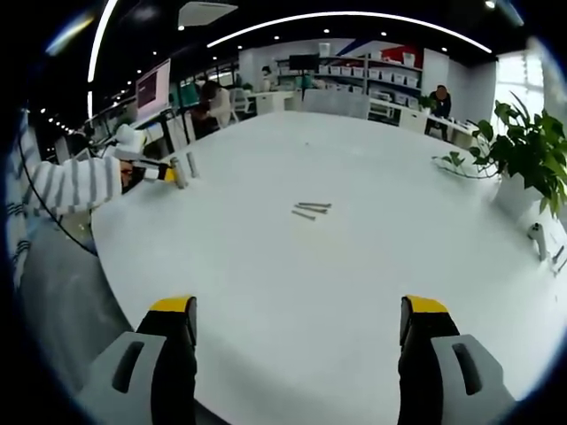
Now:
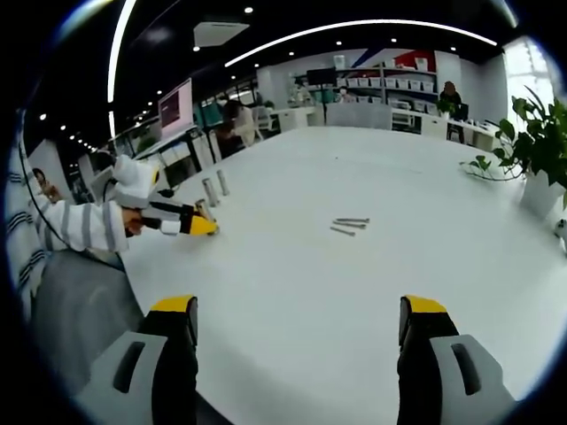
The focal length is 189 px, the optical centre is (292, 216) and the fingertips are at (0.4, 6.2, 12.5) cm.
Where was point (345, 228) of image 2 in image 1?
[306, 212]
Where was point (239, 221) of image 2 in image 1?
[206, 202]
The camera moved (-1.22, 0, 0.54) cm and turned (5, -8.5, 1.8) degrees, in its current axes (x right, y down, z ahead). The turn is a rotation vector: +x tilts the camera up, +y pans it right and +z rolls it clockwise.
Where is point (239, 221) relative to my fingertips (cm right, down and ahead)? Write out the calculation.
Same point in image 1: (206, 202)
Lens distortion: small
Corrected for the turn = (206, 202) rotated by (-5, 8.5, -1.8) degrees = (238, 221)
Shift in x = 238 − 239 = -1 px, too small to triangulate
Depth by eye ≈ 33.1 cm
Right of the camera ≈ -9.6 cm
Down from the camera ≈ 1.0 cm
From the fingertips = (right, down, depth) − fingertips = (-9.6, 1.0, 33.1) − (0.4, 6.2, 12.5) = (-10.0, -5.2, 20.6) cm
Between the fingers? no
